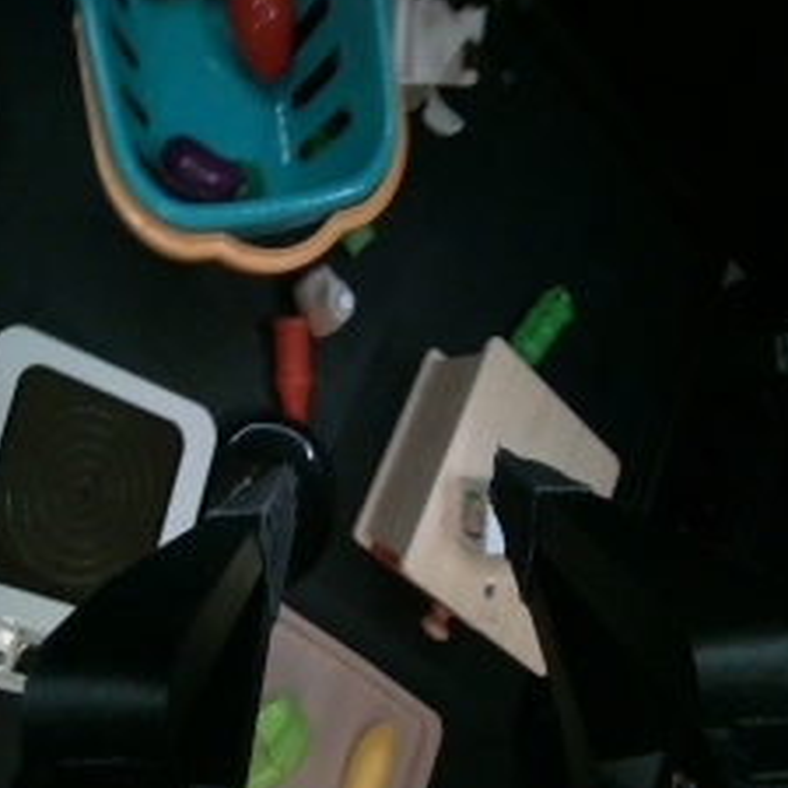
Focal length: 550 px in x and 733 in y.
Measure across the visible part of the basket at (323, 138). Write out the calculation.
Actual size: about 18.5 cm
Edge pixels: (92, 105), (397, 105)
Size in pixels = 397 - 92 = 305 px
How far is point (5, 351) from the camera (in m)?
0.37
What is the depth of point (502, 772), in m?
0.56
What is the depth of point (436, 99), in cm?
44.5
